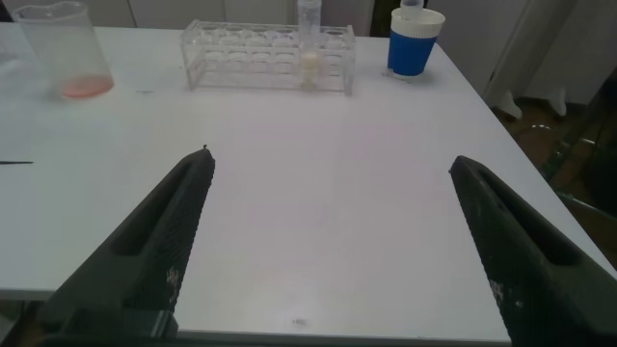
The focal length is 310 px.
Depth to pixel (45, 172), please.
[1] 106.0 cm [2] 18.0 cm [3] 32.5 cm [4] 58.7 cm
[3]
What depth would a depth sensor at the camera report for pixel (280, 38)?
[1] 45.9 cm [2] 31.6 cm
[1]
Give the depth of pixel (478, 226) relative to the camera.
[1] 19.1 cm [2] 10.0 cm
[2]
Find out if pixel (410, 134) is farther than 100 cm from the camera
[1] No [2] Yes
[1]
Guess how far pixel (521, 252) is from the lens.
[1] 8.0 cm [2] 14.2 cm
[1]
